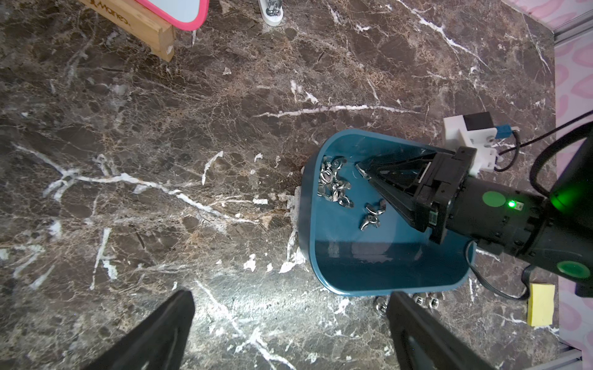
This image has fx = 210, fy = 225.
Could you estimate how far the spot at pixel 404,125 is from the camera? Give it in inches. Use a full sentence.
The spot at pixel 404,125 lies at roughly 13.0 inches from the camera.

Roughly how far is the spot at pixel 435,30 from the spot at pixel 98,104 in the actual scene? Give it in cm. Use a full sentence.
Measured point to point, the spot at pixel 435,30 and the spot at pixel 98,104 are 50.6 centimeters apart.

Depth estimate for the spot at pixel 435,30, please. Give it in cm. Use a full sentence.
The z-distance from the camera to the spot at pixel 435,30 is 36.4 centimeters.

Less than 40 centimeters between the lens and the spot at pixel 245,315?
yep

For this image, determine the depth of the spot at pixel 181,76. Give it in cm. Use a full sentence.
In this image, the depth of the spot at pixel 181,76 is roughly 23.0 centimeters.

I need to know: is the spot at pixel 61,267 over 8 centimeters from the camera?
yep

